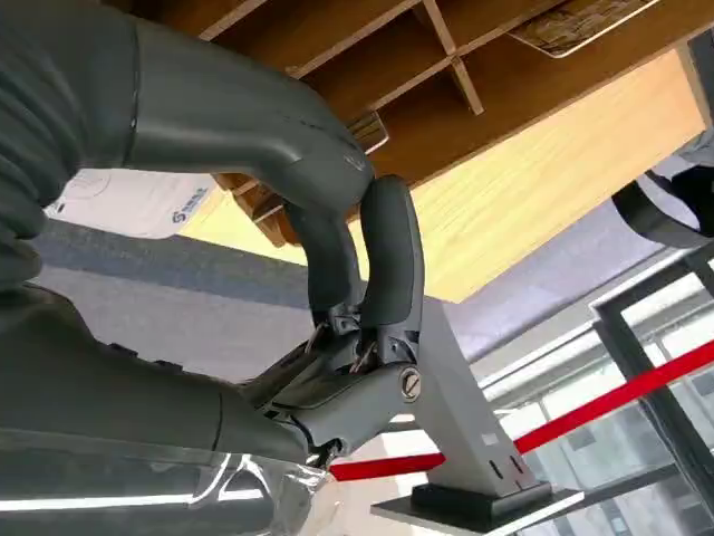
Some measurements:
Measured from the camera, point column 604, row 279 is 2.58 meters away.
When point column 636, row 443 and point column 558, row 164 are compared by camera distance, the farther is point column 636, row 443.
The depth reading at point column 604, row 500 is 2.71 meters.
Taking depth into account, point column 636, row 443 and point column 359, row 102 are 3.14 meters apart.
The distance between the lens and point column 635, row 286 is 2.69 meters.
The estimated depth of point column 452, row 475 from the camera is 1.09 meters.
